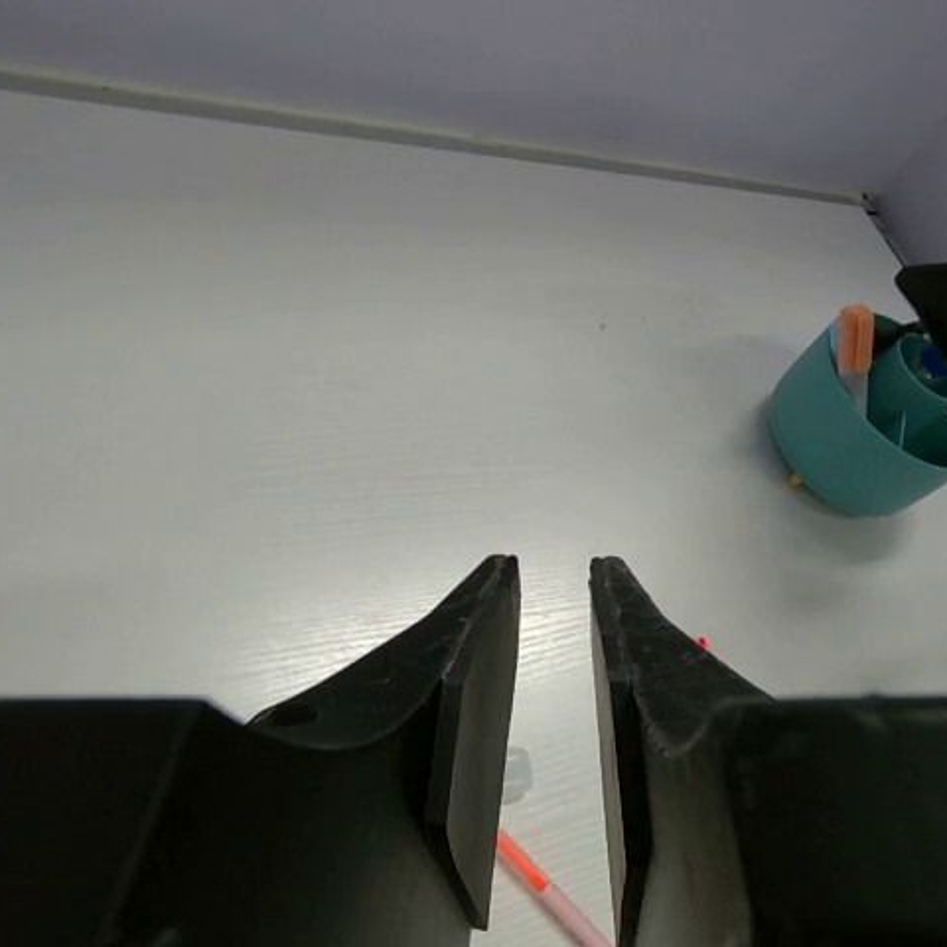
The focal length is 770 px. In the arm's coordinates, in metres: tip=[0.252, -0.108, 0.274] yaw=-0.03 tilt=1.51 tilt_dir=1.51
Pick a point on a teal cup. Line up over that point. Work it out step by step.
Teal cup: at (873, 464)
Spot straight below the gripper: (337, 830)
Gap right in the image ≈ 0.314 m
Gap up in the image ≈ 0.249 m
Image right, in the arm's axes = (cos(yaw), sin(yaw)) = (cos(-0.03), sin(-0.03)) = (1.000, -0.030)
Image up, in the arm's axes = (-sin(yaw), cos(yaw)) = (0.030, 1.000)
Move = gap right × image right + gap up × image up = 0.314 × (1.000, -0.030) + 0.249 × (0.030, 1.000) = (0.321, 0.240) m
Goal = tip + move = (0.252, -0.108) + (0.321, 0.240) = (0.573, 0.132) m
Length of the move = √(0.321² + 0.240²) = 0.401 m
Lined up to begin with (within 0.02 m)? 0.401 ≥ 0.02, so no
